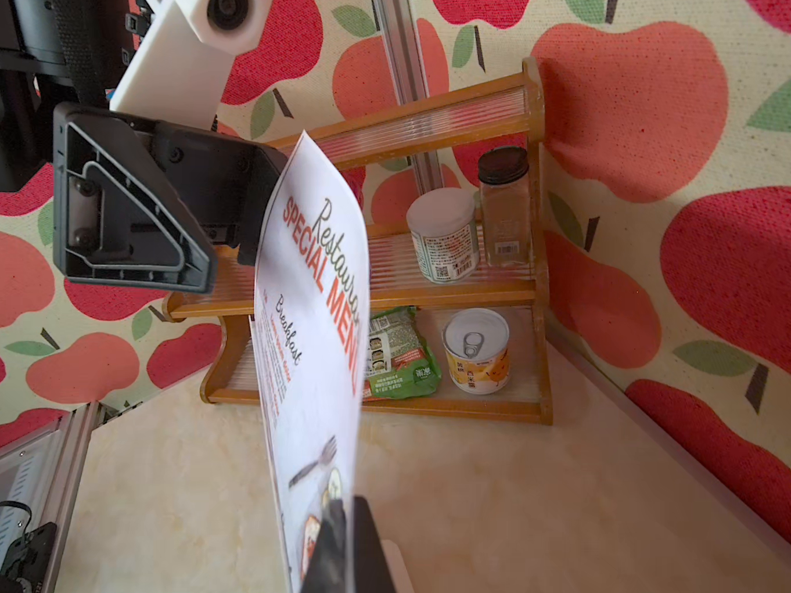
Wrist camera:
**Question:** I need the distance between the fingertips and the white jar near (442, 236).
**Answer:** Roughly 0.319 m.

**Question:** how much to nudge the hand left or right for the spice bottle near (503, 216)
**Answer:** Roughly 0.150 m to the right.

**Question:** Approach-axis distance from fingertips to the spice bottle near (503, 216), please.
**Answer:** The spice bottle near (503, 216): 0.304 m.

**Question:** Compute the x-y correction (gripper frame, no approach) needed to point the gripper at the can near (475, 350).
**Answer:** Go 0.149 m to the right and 0.157 m down.

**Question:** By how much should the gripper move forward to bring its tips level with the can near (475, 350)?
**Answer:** 0.312 m.

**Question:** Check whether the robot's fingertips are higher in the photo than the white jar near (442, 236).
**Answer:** No.

